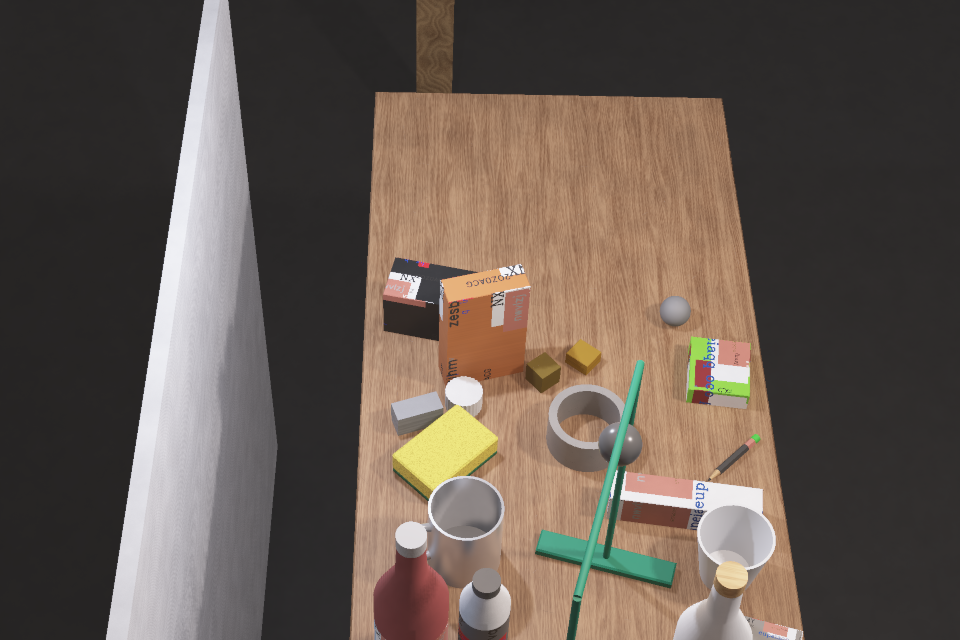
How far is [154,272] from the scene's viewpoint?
3330mm

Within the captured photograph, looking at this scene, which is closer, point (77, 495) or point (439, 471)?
point (439, 471)

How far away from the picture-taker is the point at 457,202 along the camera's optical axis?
2.218 meters

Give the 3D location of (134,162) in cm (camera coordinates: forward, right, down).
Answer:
(352.9, -75.4, -34.4)

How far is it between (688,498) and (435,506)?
29.6 cm

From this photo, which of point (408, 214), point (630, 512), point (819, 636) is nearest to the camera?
point (630, 512)

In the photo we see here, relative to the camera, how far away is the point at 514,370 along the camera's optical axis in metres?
2.027

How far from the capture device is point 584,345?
2.040 meters

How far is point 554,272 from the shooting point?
214.3 centimetres

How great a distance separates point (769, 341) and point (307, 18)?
138.4 cm

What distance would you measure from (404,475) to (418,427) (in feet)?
0.251

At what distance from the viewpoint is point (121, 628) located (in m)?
1.553

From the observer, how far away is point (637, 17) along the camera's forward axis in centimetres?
389.4

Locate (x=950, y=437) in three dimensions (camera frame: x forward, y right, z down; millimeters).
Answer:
(3129, 911, 228)

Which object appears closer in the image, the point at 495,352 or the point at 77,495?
the point at 495,352

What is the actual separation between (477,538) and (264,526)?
115.2 centimetres

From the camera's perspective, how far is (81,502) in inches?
116.93
